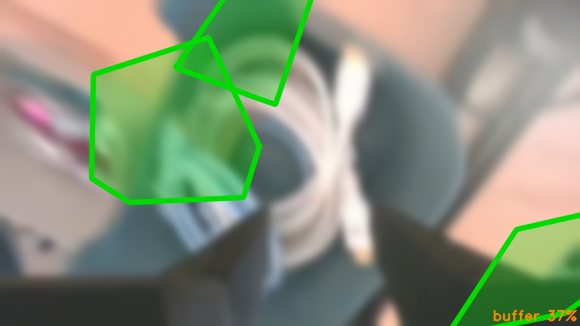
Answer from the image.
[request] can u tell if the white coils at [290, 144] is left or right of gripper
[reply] left
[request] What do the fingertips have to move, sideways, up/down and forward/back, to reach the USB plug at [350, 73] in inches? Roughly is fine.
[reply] 1 in right; 2 in up; 3 in forward
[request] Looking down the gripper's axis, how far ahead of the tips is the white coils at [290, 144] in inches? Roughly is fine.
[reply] 6 in
